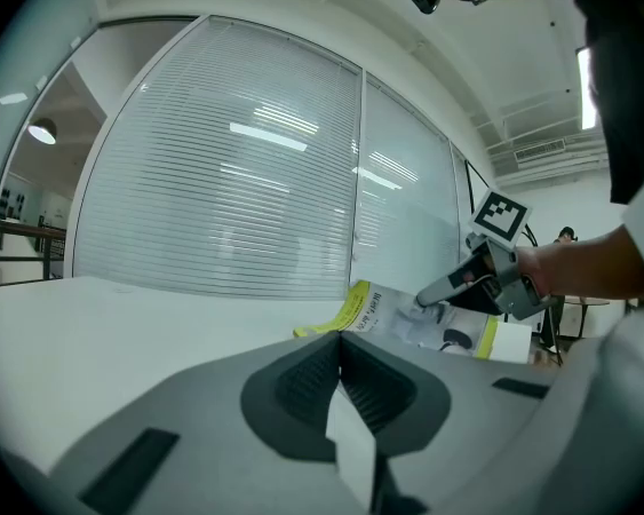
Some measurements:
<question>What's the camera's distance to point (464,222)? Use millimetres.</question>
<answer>1209</answer>
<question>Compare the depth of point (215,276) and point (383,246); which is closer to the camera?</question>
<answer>point (215,276)</answer>
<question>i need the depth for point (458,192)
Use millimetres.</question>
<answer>1181</answer>
